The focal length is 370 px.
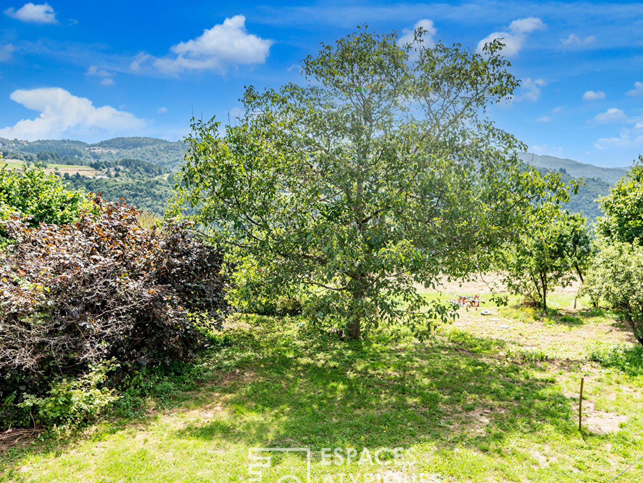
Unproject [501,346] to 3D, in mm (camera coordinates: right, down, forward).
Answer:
(6547, 3801, 13083)

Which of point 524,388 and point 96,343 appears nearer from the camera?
point 96,343

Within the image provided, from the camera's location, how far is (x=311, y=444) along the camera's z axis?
7063mm

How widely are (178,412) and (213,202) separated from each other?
562 centimetres

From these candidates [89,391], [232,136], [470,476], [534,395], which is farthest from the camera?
[232,136]

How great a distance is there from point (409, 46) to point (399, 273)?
7465 millimetres

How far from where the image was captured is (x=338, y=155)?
10738 mm

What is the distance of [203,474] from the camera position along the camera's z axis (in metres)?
6.14

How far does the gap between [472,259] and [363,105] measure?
632 cm

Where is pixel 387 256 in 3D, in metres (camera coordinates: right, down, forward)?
(1.53, 0.34, 8.49)

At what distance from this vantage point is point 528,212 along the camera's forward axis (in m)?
10.4

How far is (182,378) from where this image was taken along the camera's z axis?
388 inches

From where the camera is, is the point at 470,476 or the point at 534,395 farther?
the point at 534,395

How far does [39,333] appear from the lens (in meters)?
7.49

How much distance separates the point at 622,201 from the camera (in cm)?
1683

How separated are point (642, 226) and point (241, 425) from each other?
59.1ft

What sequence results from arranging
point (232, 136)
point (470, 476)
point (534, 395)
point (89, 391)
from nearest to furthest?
point (470, 476)
point (89, 391)
point (534, 395)
point (232, 136)

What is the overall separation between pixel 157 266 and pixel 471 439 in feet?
28.0

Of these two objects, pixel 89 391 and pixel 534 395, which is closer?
pixel 89 391

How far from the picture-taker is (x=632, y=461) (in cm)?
611

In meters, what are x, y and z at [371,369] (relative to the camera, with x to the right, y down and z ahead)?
(1.51, 3.80, 10.93)

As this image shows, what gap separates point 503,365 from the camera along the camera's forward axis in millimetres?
11152

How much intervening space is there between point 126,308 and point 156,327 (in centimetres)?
129
